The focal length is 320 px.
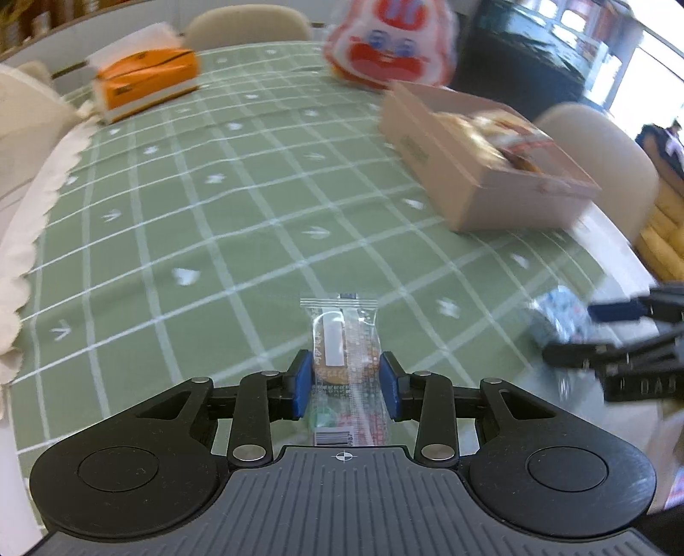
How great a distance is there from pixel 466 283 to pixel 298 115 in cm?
28.9

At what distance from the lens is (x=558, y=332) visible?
0.571 feet

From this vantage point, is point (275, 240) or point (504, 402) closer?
point (504, 402)

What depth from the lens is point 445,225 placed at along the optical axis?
0.876 feet

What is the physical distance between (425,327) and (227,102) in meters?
0.390

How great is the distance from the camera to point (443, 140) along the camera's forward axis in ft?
0.836

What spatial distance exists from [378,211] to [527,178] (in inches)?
5.32

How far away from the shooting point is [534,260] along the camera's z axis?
10.26 inches

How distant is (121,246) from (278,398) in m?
0.193

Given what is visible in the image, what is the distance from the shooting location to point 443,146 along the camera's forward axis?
0.849 ft

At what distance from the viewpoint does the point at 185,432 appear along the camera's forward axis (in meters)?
0.062

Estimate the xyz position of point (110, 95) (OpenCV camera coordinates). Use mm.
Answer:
(-311, -250, 283)

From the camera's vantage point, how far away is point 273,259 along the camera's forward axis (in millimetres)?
214

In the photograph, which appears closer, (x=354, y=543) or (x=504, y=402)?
(x=354, y=543)

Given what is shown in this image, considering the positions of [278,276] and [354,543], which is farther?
[278,276]

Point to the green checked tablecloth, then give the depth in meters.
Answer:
[213, 205], 0.239 meters

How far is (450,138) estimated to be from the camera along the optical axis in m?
0.246

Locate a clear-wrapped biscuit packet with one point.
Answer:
[344, 342]

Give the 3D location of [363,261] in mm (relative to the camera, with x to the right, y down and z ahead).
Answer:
(14, -15, 225)
